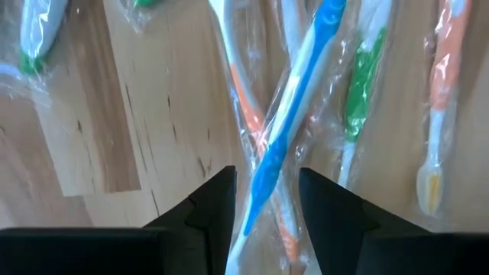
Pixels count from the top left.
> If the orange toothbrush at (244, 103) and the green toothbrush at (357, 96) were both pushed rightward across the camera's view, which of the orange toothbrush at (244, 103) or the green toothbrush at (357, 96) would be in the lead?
the green toothbrush
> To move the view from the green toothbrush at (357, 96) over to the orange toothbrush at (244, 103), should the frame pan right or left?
left
